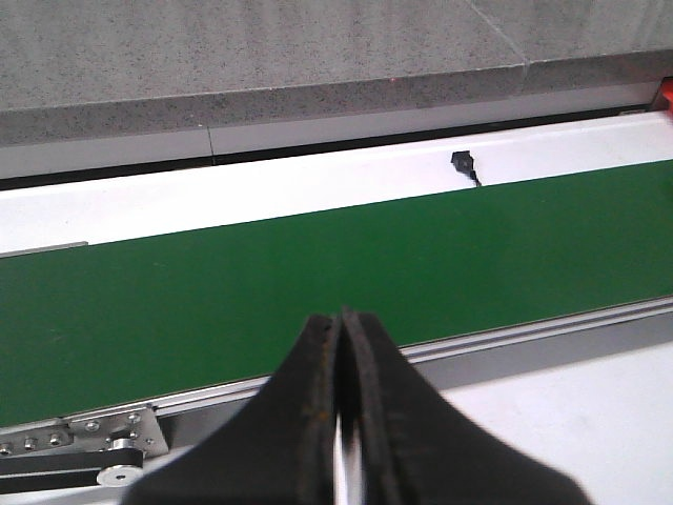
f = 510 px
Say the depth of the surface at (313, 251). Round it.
0.42 m from the camera.

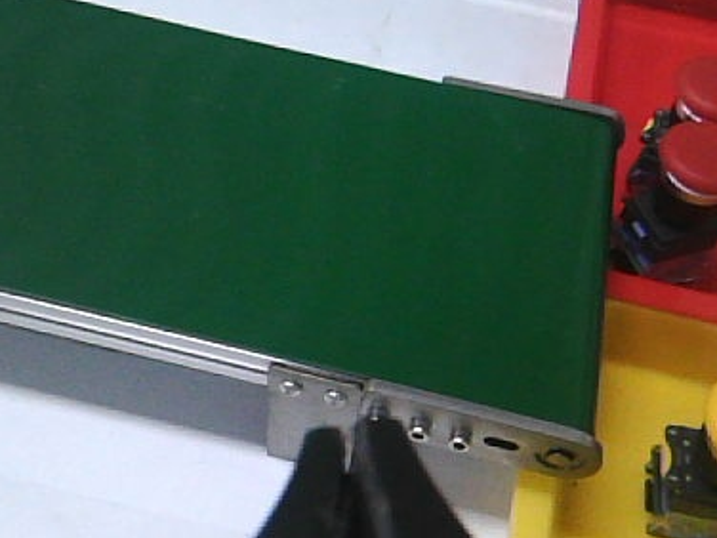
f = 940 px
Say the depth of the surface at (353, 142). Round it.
0.37 m from the camera.

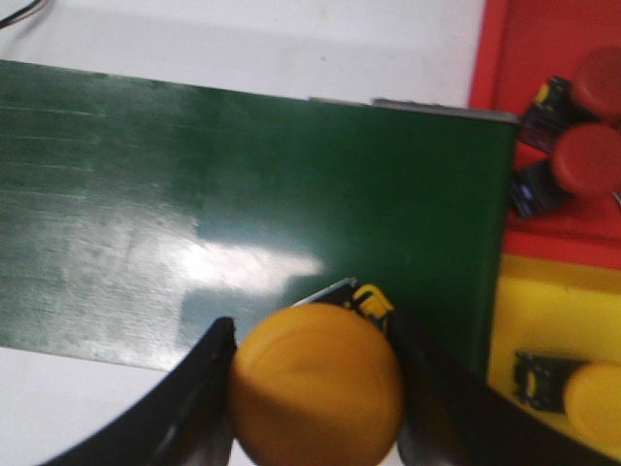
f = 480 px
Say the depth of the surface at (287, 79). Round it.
0.33 m from the camera.

